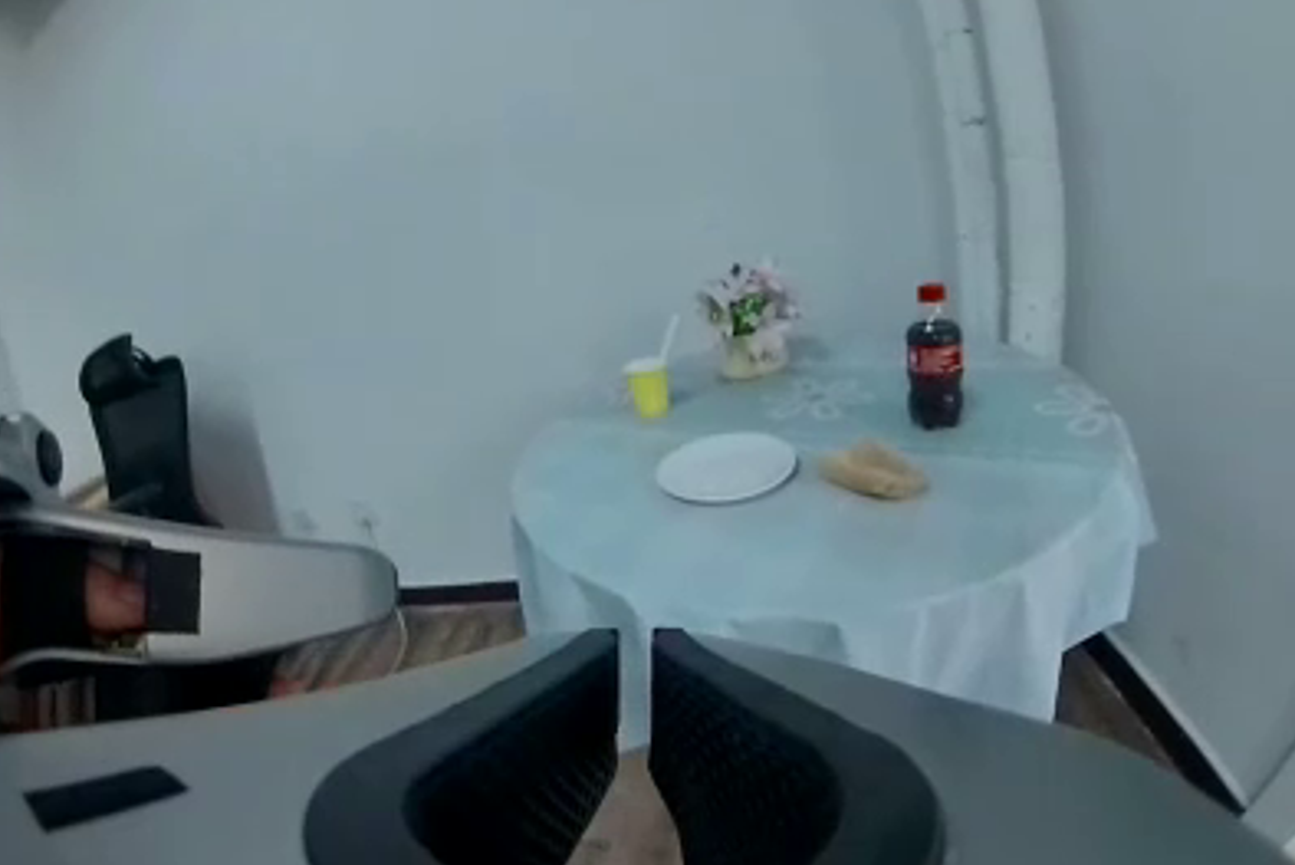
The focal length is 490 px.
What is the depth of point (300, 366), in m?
1.318
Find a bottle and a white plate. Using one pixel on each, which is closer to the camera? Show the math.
Bottle: pixel (931, 340), depth: about 47.9 cm
White plate: pixel (734, 465), depth: about 53.9 cm
Comparison: 47.9 < 53.9
Closer to the camera: bottle
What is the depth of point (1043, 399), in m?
0.503
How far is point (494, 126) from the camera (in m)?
1.093
